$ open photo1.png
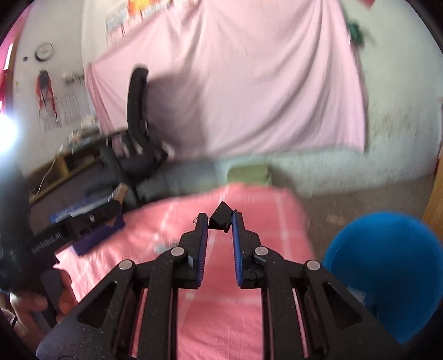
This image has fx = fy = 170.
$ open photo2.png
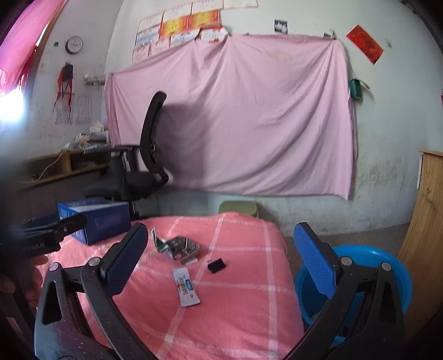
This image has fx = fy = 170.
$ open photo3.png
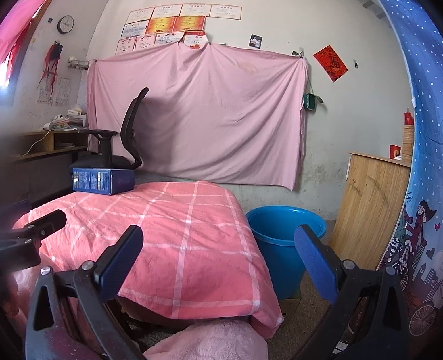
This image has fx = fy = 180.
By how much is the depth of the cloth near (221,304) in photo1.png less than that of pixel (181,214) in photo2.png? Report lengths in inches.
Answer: 46.7 inches
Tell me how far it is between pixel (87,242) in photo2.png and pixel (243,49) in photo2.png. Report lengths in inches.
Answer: 51.0 inches
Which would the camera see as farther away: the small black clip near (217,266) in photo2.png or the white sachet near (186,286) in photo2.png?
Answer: the small black clip
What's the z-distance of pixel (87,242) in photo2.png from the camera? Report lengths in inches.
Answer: 10.2 inches
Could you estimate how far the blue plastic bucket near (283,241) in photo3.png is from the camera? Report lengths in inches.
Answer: 16.0 inches
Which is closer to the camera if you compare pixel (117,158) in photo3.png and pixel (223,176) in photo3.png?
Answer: pixel (117,158) in photo3.png
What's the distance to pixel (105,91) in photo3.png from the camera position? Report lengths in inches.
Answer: 45.9 inches
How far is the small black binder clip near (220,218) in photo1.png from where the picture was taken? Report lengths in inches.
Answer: 5.1 inches
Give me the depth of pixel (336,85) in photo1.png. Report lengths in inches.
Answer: 27.5 inches
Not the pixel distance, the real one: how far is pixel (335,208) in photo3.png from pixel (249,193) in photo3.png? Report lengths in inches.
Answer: 39.1 inches
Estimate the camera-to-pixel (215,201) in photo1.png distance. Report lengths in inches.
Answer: 13.0 inches
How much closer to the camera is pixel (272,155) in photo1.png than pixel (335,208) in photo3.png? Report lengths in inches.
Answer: 21.0 inches
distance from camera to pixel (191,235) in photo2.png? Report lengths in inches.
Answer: 13.8 inches
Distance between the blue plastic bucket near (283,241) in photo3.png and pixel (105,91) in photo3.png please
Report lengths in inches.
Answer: 66.3 inches
